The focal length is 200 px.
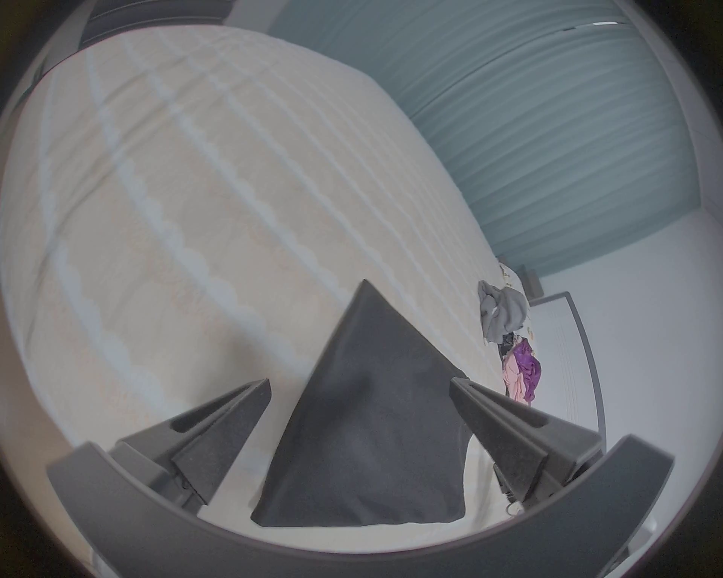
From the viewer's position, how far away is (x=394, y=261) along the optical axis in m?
0.271

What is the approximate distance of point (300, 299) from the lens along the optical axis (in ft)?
0.523

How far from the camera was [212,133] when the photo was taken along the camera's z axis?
134mm

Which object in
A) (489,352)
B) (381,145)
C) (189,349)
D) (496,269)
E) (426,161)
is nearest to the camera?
(189,349)

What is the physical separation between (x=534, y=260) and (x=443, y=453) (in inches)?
74.72

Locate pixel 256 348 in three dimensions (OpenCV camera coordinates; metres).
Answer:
(-0.073, 0.041, 0.124)

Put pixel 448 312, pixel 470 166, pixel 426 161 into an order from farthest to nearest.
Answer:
pixel 470 166
pixel 426 161
pixel 448 312

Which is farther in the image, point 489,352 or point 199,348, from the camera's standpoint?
point 489,352

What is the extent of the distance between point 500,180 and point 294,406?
168.2 centimetres

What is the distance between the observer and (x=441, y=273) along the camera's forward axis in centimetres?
37.8

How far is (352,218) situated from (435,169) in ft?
2.318

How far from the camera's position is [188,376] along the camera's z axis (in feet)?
0.289

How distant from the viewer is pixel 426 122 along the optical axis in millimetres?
1053

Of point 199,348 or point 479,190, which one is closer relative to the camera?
point 199,348

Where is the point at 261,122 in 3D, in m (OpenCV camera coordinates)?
(-0.123, -0.208, 0.179)

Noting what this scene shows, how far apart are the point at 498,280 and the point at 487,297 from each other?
1.806ft

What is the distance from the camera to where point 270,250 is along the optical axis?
15.3 centimetres

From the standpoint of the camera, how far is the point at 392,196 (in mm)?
334

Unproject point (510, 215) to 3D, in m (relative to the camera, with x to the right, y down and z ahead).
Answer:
(1.162, -0.579, 1.230)

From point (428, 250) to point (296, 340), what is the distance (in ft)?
1.005

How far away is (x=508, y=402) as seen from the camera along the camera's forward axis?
0.179ft

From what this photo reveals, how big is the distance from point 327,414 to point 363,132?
488 millimetres

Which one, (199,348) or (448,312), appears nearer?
(199,348)
